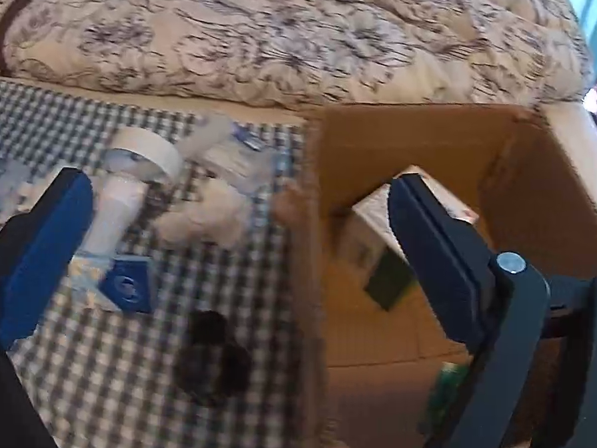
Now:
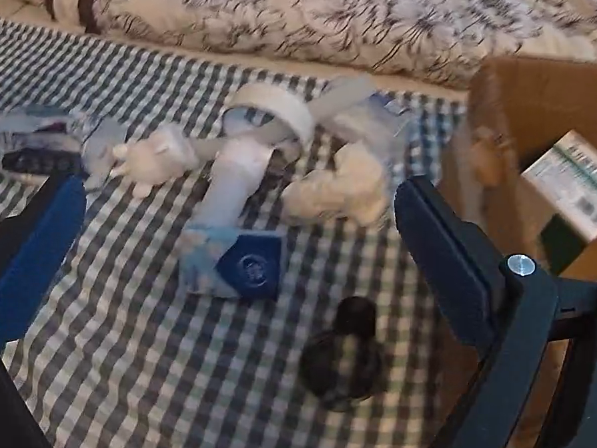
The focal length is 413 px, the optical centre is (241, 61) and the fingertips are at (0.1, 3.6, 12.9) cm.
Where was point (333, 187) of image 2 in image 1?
[194, 218]
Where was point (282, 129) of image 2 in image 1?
[154, 167]
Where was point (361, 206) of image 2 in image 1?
[222, 233]
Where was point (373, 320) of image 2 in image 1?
[233, 330]
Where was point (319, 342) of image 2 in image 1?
[189, 348]
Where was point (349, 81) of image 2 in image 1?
[217, 120]
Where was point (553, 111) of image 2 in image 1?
[390, 149]
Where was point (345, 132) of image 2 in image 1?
[213, 166]
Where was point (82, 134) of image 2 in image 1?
out of view
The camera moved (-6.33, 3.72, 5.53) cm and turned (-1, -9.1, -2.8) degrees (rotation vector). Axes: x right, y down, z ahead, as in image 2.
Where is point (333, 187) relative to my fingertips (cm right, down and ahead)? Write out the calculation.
In image 1: (194, 218)
Lens distortion: too large to triangulate
Estimated depth ≈ 30.4 cm
Right of the camera ≈ 7.1 cm
Down from the camera ≈ 9.7 cm
From the fingertips = (right, down, depth) − fingertips = (7.1, 9.7, 30.4) − (0.1, 3.6, 12.9) = (7.0, 6.1, 17.5) cm
If I closed now, would that point be between the fingertips? no
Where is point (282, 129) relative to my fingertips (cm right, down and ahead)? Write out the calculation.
In image 1: (154, 167)
Lens distortion: small
With the camera's turn undone = (154, 167) rotated by (1, 9.1, 2.8) degrees = (216, 155)
Disparity in x = 216 − 282 = -66 px
Pixels from centre = 216 − 241 = -25 px
Depth = (focal length × move right − pixels from centre × move ahead) ÷ disparity = (413 × (-6.33) − (-25) × 5.53) ÷ (-66) = (-2614.29 − (-138.25)) ÷ (-66) = -2476.04 ÷ (-66) = 37.5 cm
Right of the camera ≈ 3.8 cm
Down from the camera ≈ 6.3 cm
From the fingertips = (right, down, depth) − fingertips = (3.8, 6.3, 37.5) − (0.1, 3.6, 12.9) = (3.7, 2.7, 24.6) cm
If I closed now, would that point be between the fingertips? no
